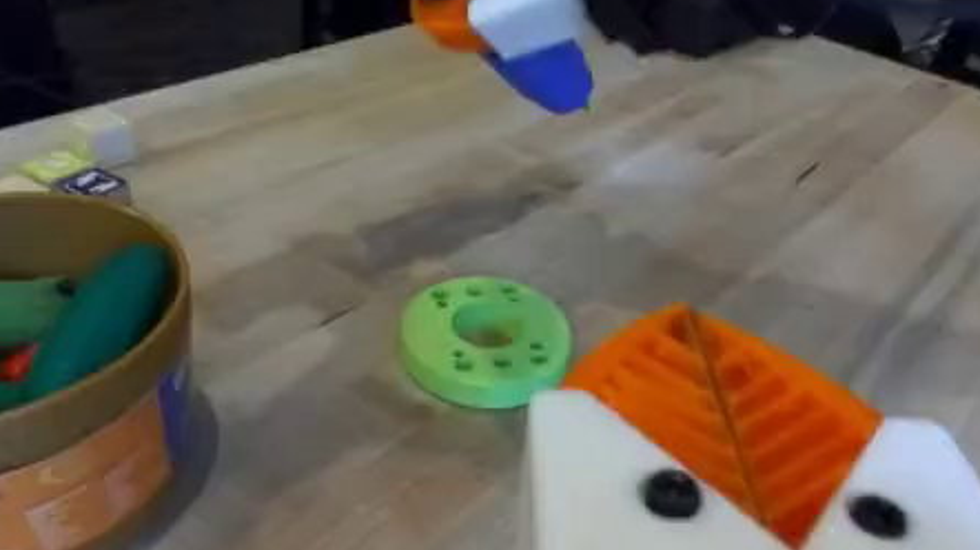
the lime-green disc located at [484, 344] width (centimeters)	9
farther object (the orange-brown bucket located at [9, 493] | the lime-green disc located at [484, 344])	lime-green disc
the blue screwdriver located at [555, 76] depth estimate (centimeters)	38
